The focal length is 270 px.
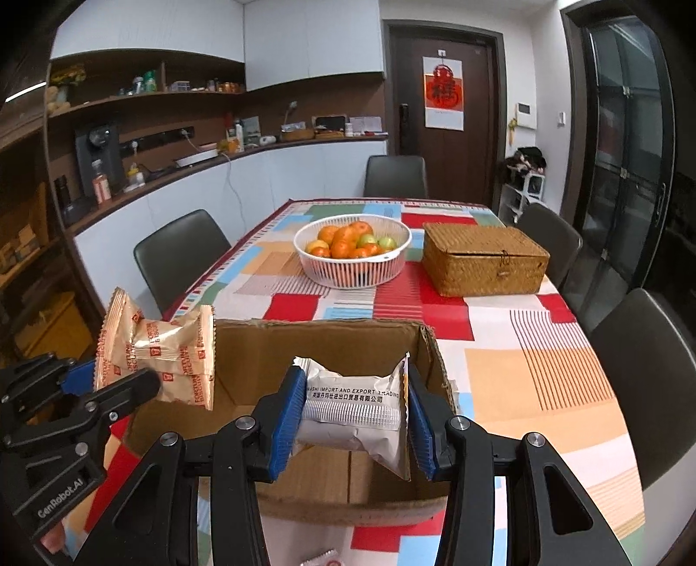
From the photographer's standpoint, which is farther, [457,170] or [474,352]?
[457,170]

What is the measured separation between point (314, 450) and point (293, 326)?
15.1cm

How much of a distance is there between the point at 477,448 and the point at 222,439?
0.076 m

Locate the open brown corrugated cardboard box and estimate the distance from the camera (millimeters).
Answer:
(324, 351), 244 millimeters

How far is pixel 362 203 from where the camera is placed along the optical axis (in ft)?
3.407

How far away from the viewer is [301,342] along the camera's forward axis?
0.239 m

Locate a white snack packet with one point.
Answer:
(353,405)

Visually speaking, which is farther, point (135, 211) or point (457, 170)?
point (457, 170)

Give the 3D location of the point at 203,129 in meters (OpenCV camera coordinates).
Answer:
(-1.123, -1.297, 1.500)

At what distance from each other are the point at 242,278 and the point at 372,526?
0.558m

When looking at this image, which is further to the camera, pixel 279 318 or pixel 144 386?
pixel 279 318

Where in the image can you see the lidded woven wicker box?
[485,259]

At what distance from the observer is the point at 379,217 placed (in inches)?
26.27

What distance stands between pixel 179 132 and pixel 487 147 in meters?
2.438

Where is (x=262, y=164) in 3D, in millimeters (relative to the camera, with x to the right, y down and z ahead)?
(-658, -996, 1722)

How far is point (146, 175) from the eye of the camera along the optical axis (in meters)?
1.057

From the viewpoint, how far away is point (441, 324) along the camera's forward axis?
0.438 metres

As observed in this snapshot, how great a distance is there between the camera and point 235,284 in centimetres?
57.5

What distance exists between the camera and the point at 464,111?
171.8 cm

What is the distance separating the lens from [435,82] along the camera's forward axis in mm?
1613
